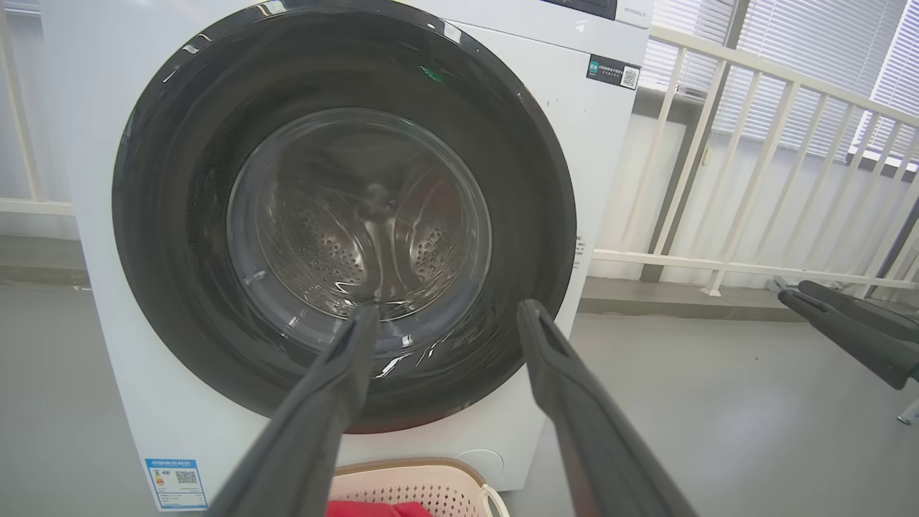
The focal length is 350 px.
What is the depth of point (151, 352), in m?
0.410
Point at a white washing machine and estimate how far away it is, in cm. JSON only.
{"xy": [339, 153], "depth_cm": 39.7}
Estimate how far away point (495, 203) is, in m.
0.429
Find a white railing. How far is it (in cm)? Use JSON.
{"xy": [841, 270], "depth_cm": 171.8}
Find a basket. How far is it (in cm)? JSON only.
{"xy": [439, 482], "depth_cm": 54.2}
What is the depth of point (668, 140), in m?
1.373
